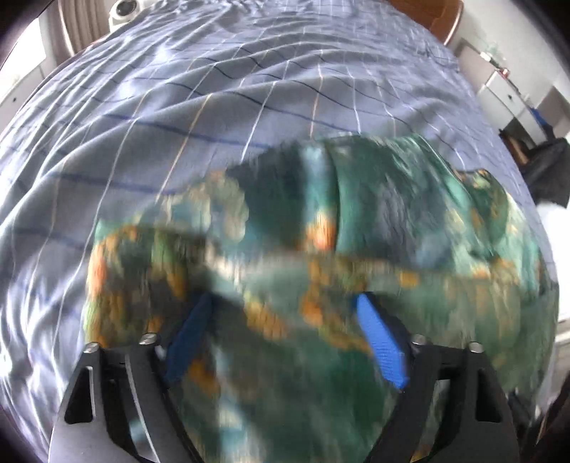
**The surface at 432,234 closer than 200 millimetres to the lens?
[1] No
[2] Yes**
2

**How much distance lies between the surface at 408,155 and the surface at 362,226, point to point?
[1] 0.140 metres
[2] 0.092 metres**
2

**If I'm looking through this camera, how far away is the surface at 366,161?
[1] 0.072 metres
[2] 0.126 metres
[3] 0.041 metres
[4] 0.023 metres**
2

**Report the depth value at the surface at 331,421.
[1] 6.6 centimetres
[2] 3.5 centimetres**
1

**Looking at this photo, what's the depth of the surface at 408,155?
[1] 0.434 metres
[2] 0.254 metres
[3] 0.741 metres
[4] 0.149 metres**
4

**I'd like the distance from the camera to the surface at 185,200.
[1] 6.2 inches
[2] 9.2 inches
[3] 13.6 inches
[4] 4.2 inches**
4

